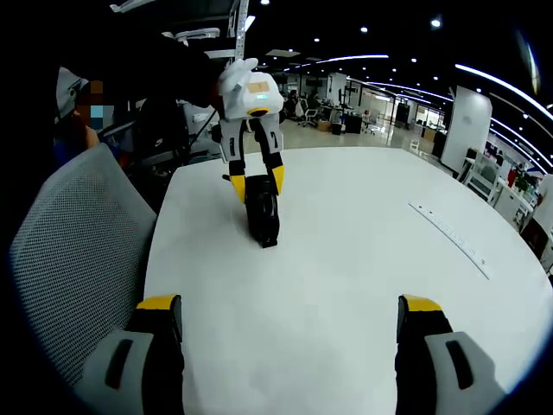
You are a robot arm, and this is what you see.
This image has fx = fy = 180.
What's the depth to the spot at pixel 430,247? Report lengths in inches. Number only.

10.7

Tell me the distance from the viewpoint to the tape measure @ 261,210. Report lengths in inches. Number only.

10.4

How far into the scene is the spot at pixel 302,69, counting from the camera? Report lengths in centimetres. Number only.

506.3

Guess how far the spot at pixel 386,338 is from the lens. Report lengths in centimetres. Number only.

15.4

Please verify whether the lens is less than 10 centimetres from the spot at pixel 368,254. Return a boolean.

False

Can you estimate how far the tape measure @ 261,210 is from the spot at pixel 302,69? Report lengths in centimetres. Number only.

703.9

